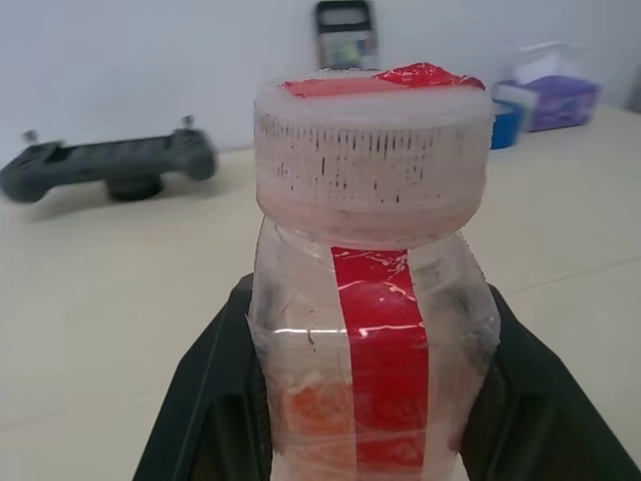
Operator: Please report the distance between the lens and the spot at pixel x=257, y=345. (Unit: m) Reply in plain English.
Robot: The spot at pixel x=257, y=345 has a depth from the camera of 0.064m.
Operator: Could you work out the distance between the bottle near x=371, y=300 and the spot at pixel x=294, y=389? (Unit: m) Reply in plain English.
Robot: Straight-line distance, the bottle near x=371, y=300 to the spot at pixel x=294, y=389: 0.019m.
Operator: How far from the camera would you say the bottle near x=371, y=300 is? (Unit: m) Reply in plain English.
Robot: The bottle near x=371, y=300 sits 0.059m from the camera.
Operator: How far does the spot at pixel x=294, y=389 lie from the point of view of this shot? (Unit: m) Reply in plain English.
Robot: Along the camera's viewing axis, the spot at pixel x=294, y=389 is 0.062m out.
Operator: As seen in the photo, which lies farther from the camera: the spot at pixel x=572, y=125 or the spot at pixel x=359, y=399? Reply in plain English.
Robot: From the camera's viewpoint, the farther of the spot at pixel x=572, y=125 and the spot at pixel x=359, y=399 is the spot at pixel x=572, y=125.
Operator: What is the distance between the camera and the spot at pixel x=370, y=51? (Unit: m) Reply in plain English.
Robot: Relative to the camera, the spot at pixel x=370, y=51 sits at a depth of 0.529m.
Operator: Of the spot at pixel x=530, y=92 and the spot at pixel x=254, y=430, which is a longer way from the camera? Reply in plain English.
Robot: Of the spot at pixel x=530, y=92 and the spot at pixel x=254, y=430, the more remote from the camera is the spot at pixel x=530, y=92.
